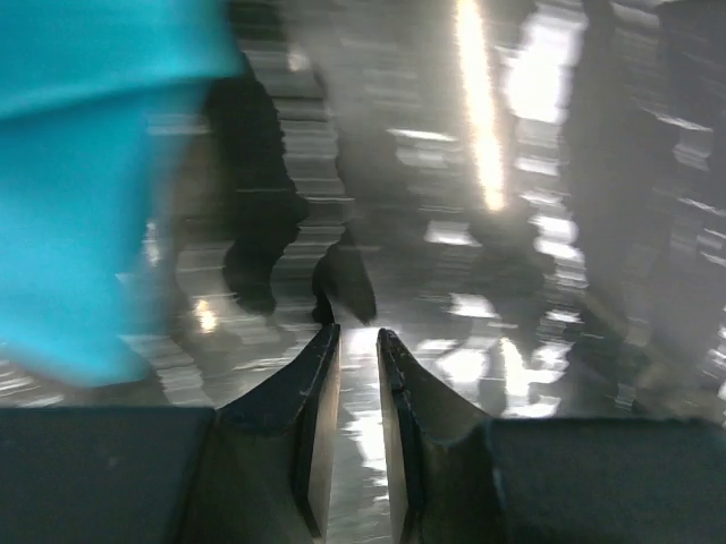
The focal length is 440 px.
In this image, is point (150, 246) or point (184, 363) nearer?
point (150, 246)

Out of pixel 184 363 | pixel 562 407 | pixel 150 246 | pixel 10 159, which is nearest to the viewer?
pixel 10 159

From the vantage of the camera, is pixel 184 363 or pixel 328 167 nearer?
pixel 328 167

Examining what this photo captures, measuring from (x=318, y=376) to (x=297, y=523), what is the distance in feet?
0.093

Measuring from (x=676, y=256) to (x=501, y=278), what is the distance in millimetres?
82

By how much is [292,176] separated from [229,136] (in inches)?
0.74

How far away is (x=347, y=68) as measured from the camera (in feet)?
0.358

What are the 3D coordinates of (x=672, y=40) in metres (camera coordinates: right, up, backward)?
(0.090, 0.069, -0.128)

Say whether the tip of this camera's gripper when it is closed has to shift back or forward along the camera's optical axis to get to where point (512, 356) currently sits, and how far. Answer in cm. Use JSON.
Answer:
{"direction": "forward", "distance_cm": 3.7}

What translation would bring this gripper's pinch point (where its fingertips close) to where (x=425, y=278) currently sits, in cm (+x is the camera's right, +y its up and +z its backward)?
(2.3, 1.9, -0.2)

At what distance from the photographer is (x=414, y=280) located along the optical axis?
15.1 centimetres

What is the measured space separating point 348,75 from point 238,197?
1.68 inches

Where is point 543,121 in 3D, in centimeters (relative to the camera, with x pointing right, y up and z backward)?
(5.4, 4.6, -13.1)

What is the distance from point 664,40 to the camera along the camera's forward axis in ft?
0.419

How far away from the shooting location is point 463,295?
0.160 m

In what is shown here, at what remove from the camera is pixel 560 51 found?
0.398 ft

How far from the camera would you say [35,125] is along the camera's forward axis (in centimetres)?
9.7

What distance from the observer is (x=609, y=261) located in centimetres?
17.1

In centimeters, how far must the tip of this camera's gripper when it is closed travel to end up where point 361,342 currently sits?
1.1

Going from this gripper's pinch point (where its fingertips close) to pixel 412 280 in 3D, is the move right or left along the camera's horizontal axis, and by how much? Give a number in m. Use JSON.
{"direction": "right", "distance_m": 0.018}

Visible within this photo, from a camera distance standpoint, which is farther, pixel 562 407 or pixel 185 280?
pixel 562 407

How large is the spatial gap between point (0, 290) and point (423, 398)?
0.113 meters

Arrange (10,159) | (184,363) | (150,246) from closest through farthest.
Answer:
(10,159)
(150,246)
(184,363)

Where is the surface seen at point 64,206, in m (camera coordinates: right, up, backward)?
(-0.074, 0.017, -0.108)

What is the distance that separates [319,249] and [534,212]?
7.4cm

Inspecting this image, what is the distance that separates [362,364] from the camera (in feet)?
0.543

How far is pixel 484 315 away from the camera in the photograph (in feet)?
0.555
